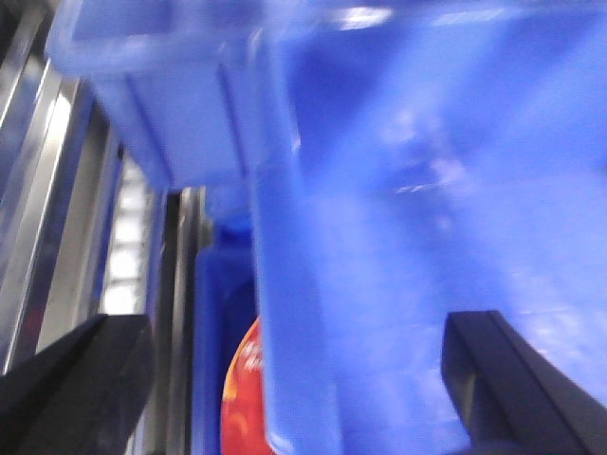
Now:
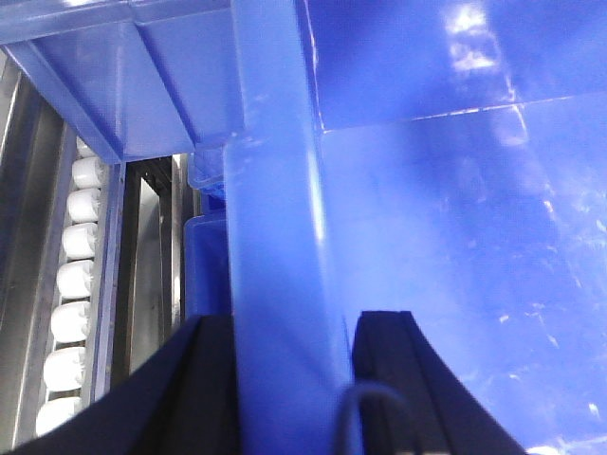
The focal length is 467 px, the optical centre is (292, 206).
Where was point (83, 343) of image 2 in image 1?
hidden
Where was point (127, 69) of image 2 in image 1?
[197, 104]
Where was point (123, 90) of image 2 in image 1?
[188, 122]
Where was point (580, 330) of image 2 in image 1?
out of view
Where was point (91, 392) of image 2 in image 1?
hidden
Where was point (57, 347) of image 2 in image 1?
hidden
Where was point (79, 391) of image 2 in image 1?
hidden
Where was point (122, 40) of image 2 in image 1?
[200, 77]
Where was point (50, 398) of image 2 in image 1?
hidden
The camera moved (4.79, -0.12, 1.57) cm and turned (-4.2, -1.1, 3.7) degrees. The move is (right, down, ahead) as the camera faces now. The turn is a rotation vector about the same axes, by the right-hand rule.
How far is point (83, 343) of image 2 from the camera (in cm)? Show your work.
In image 1: hidden, so can't triangulate
Depth ≈ 38.3 cm
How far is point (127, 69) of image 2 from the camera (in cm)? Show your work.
In image 1: (197, 104)
Lens distortion: small
Without the rotation = (197, 104) rotated by (4.2, 1.1, -3.7) degrees = (197, 74)
Parallax in x = 197 − 127 = 70 px
Pixels from centre = 197 − 292 = -95 px
Depth = (focal length × move right − pixels from centre × move ahead) / parallax = (467 × 4.79 − (-95) × 1.57) / 70 = (2236.93 − (-149.15)) / 70 = 2386.08 / 70 = 34.1 cm
